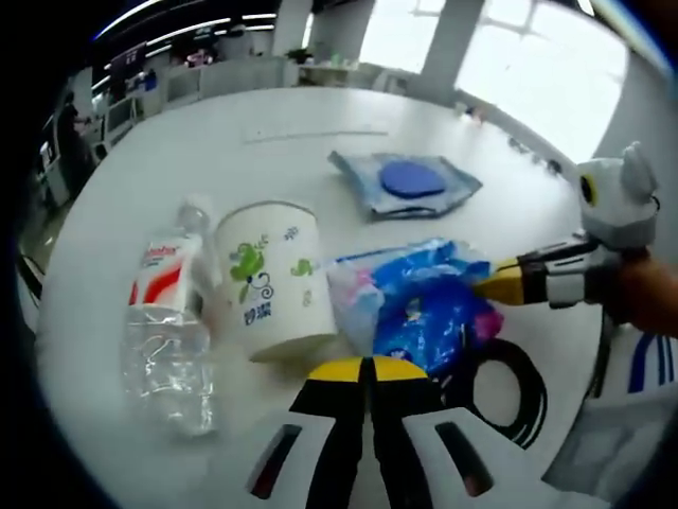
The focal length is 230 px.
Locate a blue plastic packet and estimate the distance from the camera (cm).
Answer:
(424,302), 15.7 cm

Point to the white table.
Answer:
(212,138)

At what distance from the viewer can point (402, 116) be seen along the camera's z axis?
58.2 centimetres

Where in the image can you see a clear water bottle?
[164, 318]

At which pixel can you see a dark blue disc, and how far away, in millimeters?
[405, 182], 271 millimeters

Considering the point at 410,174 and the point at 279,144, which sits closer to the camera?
the point at 410,174

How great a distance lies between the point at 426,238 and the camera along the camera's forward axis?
0.764 feet

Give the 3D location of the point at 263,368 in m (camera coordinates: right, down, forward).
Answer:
(-0.062, 0.069, 0.124)

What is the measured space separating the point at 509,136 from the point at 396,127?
1410 mm

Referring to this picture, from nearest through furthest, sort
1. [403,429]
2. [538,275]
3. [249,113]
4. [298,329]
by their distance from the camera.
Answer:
[403,429]
[298,329]
[538,275]
[249,113]

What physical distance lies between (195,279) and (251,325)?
0.051 m

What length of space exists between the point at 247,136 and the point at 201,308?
347 mm

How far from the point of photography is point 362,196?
0.771ft

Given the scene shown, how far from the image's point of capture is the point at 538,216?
0.372 metres

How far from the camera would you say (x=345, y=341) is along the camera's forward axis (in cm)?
14.8

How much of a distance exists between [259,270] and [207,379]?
86mm

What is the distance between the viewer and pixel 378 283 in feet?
0.509

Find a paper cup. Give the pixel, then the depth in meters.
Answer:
(272,278), 0.103 meters

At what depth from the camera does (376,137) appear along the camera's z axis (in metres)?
0.398

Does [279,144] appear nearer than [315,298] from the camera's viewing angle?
No

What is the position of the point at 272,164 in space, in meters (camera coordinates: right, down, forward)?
(-0.118, -0.130, 0.269)

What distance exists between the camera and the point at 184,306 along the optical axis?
0.092 m
